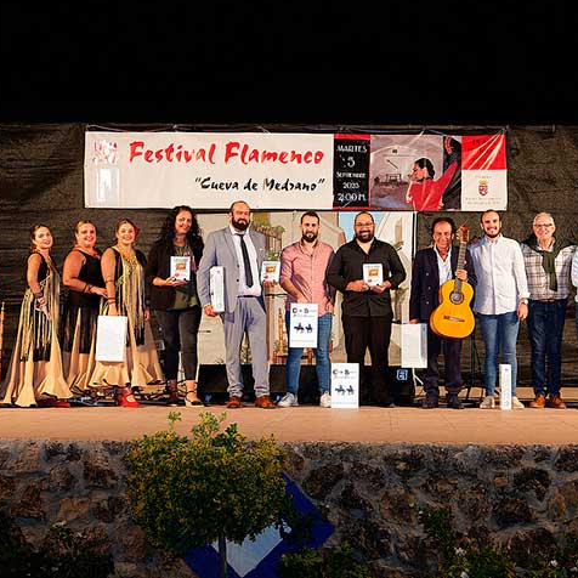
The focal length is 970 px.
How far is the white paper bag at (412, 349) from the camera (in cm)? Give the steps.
Edges: (413, 323), (413, 369)
Actual size ~ 36.1 cm
Apparent size = 369 - 323 = 46 px
Depth = focal length * actual size / apparent size = 970 * 36.1 / 46 = 761.2 cm
